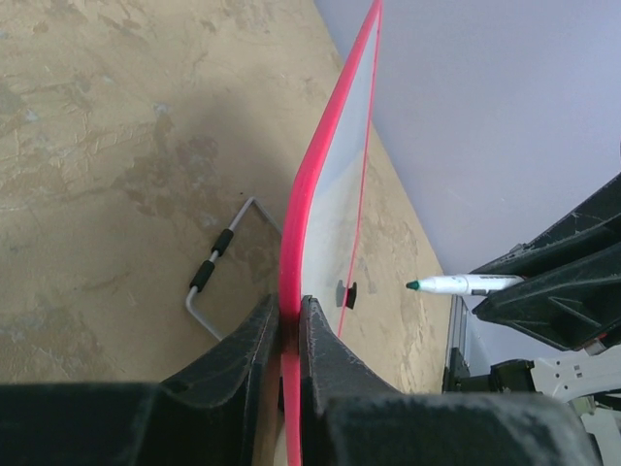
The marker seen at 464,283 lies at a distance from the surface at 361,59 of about 0.131 m.
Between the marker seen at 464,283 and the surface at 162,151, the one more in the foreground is the marker seen at 464,283.
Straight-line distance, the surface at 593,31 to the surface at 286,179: 0.595 m.
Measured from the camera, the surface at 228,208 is 0.384 m away.
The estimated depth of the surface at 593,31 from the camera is 0.681 m.
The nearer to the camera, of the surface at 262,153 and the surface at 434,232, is the surface at 262,153.
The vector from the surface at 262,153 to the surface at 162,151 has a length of 0.144 m.
